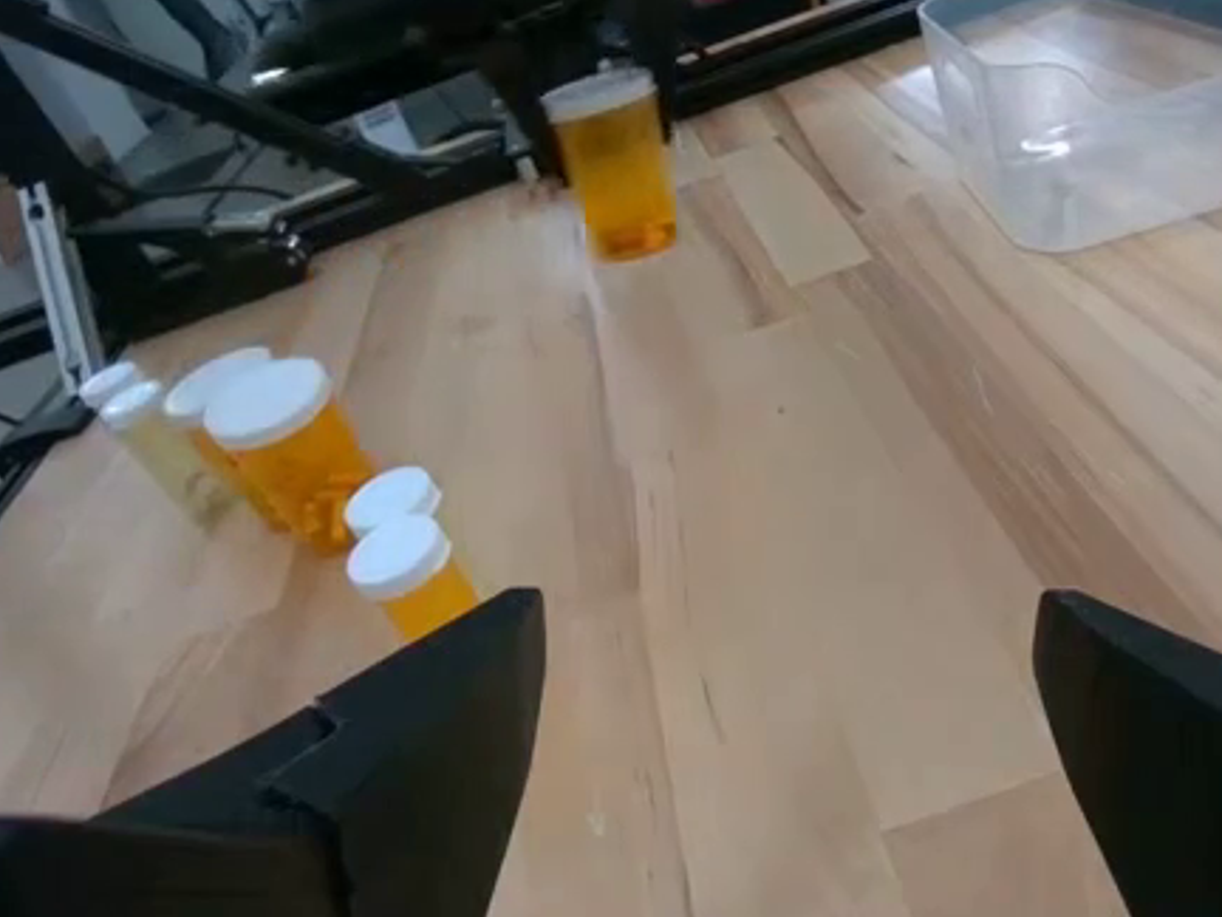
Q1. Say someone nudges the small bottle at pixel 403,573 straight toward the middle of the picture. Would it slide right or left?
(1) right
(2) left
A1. 1

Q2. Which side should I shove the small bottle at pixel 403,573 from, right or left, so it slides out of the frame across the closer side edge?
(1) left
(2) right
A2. 2

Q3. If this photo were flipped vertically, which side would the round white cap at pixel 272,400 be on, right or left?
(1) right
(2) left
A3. 2

